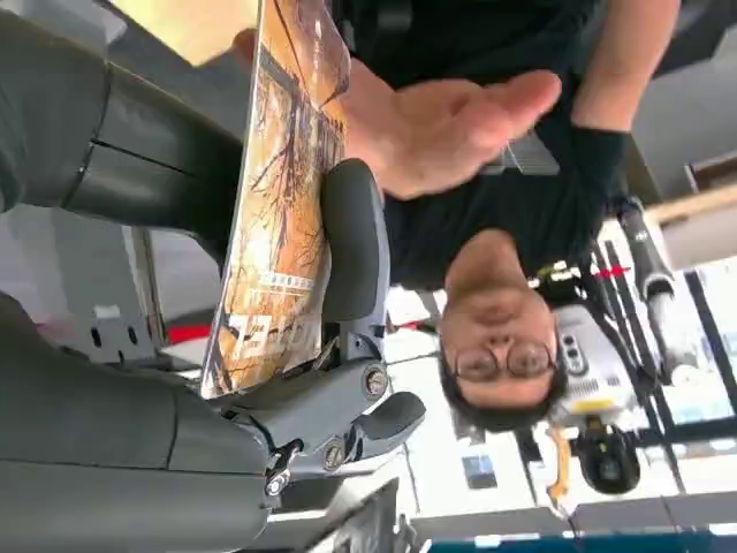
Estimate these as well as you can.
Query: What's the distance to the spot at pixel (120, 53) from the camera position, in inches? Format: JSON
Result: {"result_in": 63.2}
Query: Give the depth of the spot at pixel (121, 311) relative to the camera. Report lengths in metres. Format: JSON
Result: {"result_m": 1.289}
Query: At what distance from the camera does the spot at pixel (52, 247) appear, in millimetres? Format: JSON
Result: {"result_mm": 1122}
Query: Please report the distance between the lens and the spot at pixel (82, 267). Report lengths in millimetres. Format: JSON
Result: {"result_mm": 1178}
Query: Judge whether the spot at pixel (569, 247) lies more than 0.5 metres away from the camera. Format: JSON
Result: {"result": true}
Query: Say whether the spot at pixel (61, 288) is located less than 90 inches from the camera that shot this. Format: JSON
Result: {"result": true}
